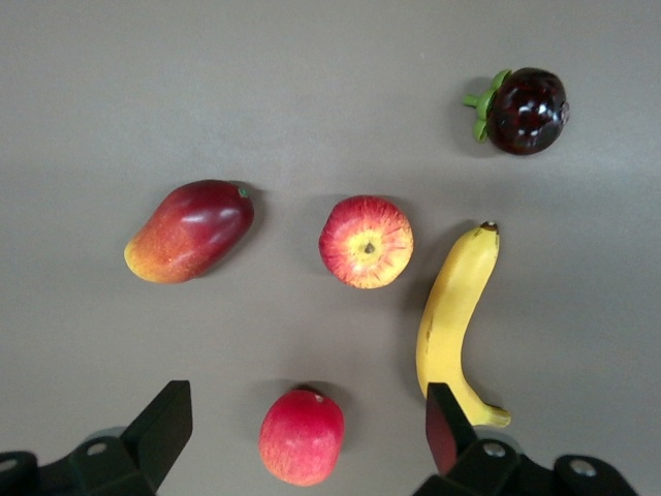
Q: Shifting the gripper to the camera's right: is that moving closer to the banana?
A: Yes
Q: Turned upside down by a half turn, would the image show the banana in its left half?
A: Yes
